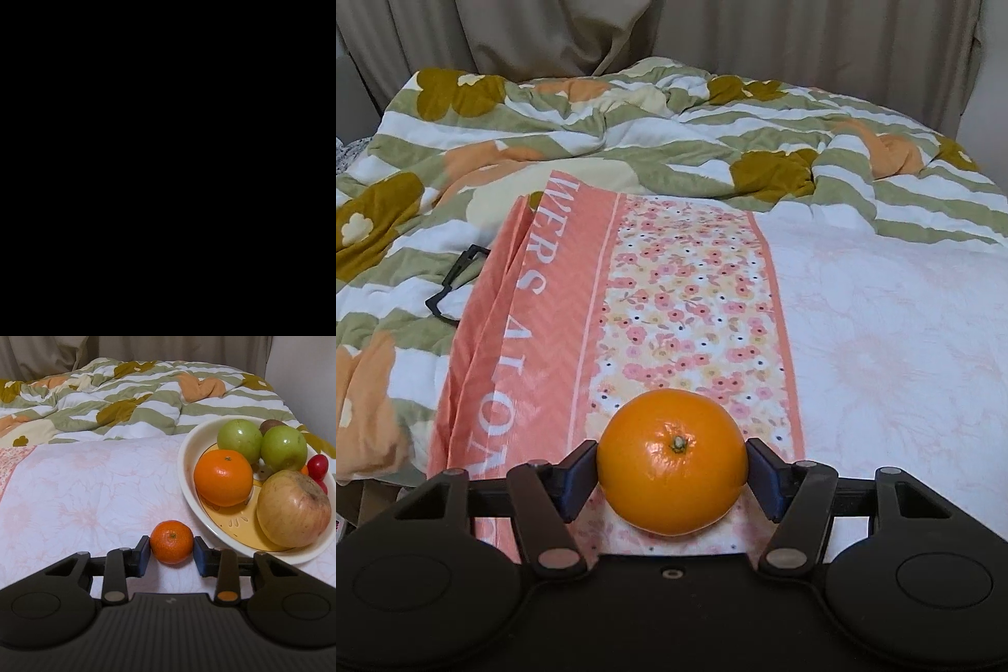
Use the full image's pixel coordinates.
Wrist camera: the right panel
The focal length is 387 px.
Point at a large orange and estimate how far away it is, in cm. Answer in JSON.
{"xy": [672, 460], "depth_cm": 12.5}
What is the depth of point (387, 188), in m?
0.552
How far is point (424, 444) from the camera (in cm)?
40.7
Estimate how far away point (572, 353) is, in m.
0.212
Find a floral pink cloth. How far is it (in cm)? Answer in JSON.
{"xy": [687, 311], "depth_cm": 22.7}
